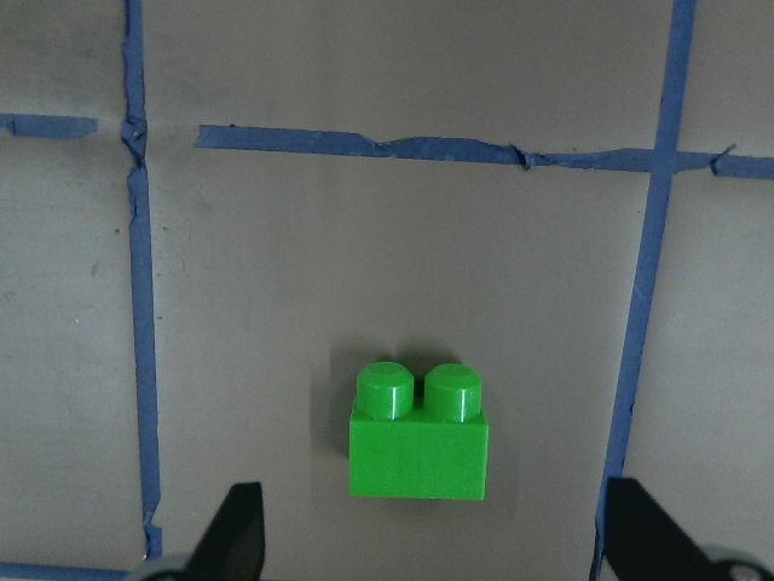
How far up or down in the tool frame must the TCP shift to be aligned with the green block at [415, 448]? 2.3 cm down.
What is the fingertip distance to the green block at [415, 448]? About 9.4 cm.
